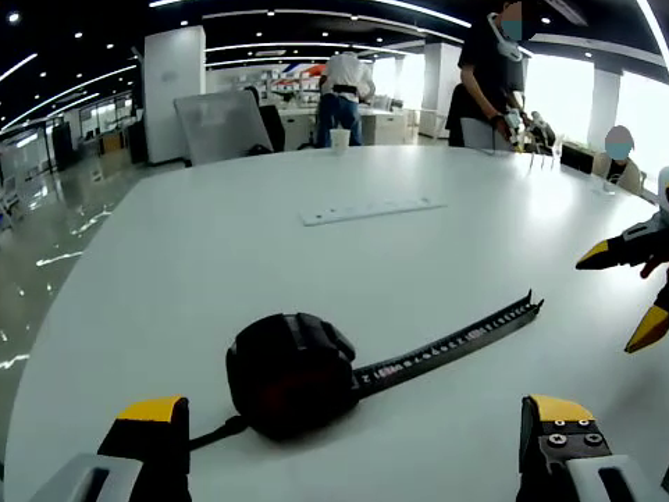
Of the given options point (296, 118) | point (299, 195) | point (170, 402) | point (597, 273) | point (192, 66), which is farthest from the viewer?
point (192, 66)

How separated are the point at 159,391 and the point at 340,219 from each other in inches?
15.01

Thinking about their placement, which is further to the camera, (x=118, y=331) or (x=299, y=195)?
(x=299, y=195)

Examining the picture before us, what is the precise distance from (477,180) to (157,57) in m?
4.15

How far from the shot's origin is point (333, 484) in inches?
5.88

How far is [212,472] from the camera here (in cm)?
15.1

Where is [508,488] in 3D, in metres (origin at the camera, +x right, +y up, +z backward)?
(0.117, -0.169, -0.125)

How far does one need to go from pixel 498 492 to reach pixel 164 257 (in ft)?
1.60

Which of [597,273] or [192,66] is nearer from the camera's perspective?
[597,273]

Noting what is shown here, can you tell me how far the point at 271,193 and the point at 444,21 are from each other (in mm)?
5232

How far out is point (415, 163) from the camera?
33.59 inches

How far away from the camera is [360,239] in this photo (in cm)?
43.5

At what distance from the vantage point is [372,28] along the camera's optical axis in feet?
14.86

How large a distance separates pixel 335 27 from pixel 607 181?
5.46 metres

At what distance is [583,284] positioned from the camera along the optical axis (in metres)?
0.32

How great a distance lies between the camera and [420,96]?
4.97 meters

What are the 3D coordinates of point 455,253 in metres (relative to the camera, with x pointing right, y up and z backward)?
(0.175, -0.003, -0.399)

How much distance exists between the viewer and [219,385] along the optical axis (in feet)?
0.72

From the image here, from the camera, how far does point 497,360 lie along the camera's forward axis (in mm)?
231

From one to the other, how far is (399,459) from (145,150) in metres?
4.83

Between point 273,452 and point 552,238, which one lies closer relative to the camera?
point 273,452

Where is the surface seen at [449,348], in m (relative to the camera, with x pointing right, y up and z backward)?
(0.104, -0.089, -0.240)

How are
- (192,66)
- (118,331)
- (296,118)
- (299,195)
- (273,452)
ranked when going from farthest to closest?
(192,66) → (296,118) → (299,195) → (118,331) → (273,452)
